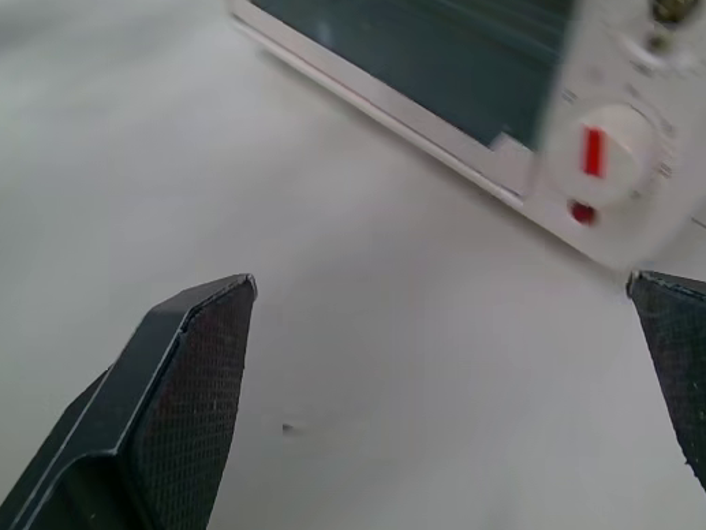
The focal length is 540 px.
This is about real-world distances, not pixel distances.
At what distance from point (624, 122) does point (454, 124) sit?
0.092 meters

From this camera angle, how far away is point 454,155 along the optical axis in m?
0.274

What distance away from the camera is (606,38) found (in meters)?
0.173

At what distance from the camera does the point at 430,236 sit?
0.287 meters

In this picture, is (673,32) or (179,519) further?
(673,32)

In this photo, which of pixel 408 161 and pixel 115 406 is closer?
pixel 115 406

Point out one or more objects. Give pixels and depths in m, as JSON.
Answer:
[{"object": "red light", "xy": [582, 213], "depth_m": 0.231}, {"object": "knob", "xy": [591, 153], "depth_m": 0.200}]

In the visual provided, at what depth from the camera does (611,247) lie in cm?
23.2

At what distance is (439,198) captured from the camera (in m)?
0.303

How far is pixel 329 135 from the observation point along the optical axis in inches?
13.48

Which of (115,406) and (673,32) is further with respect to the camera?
(673,32)

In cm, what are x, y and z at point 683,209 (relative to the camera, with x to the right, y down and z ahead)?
(13.3, -2.2, 21.1)

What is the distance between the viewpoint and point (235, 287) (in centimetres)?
9.4

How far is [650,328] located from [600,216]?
14.4cm

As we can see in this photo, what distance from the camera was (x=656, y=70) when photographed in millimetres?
169

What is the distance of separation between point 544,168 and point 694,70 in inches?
2.91

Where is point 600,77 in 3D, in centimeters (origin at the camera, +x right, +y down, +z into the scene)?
(8.5, -6.5, 18.2)
